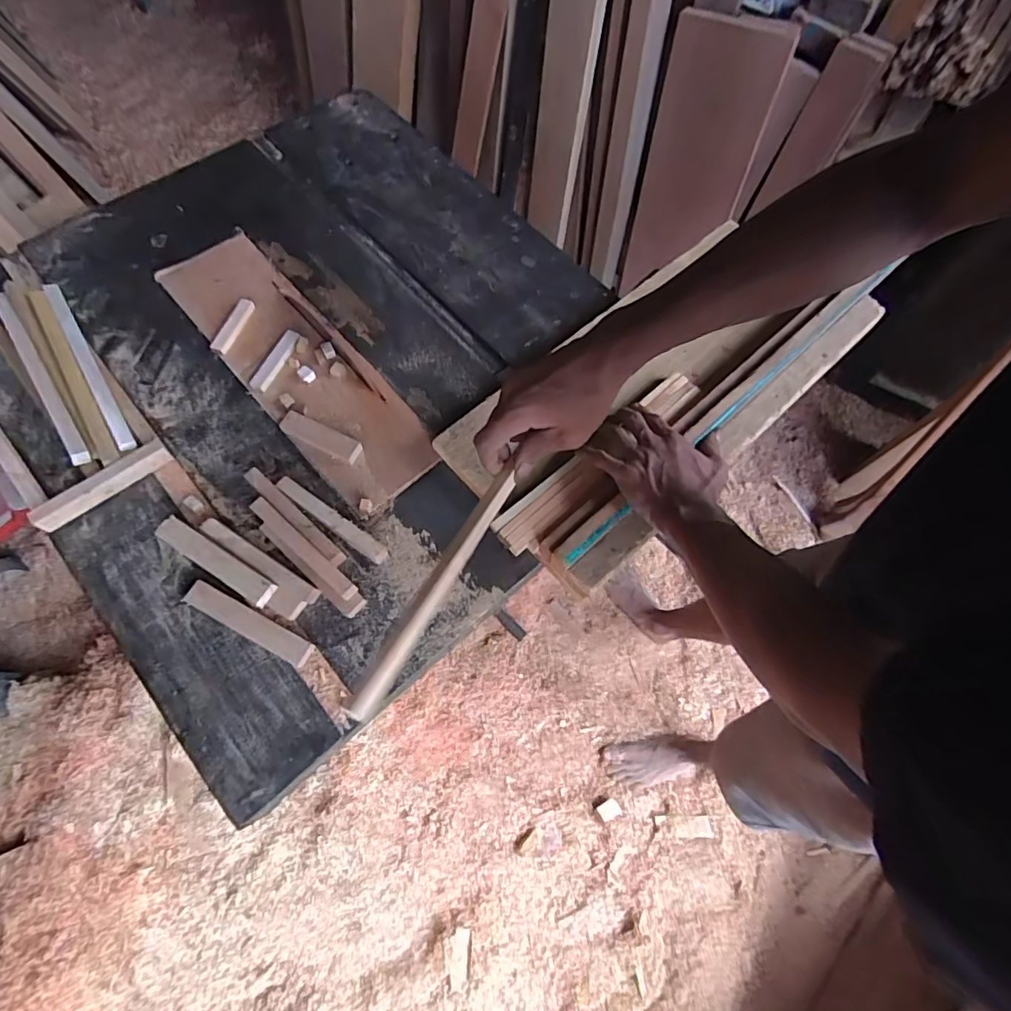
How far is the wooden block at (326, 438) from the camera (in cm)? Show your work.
Endpoints: (281, 420), (360, 456)
Physical span ≈ 10.0 cm
Span in pixels = √((360 - 281)² + (456 - 420)²) = 87 px
Focal length ≈ 520 px
Distance = focal length · physical span / span in pixels = 520 · 10.0 / 87 = 59.8 cm
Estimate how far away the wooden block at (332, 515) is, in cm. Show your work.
Endpoints: (277, 482), (386, 559)
Physical span ≈ 14.3 cm
Span in pixels = √((386 - 277)² + (559 - 482)²) = 133 px
Distance = focal length · physical span / span in pixels = 520 · 14.3 / 133 = 55.9 cm
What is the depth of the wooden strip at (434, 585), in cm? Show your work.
Endpoints: (512, 460), (353, 722)
Physical span ≈ 21.7 cm
Span in pixels = √((512 - 353)² + (722 - 460)²) = 306 px
Distance = focal length · physical span / span in pixels = 520 · 21.7 / 306 = 36.9 cm
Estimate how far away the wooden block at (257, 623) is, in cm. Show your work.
Endpoints: (189, 588), (308, 659)
Physical span ≈ 13.7 cm
Span in pixels = √((308 - 189)² + (659 - 588)²) = 139 px
Distance = focal length · physical span / span in pixels = 520 · 13.7 / 139 = 51.3 cm
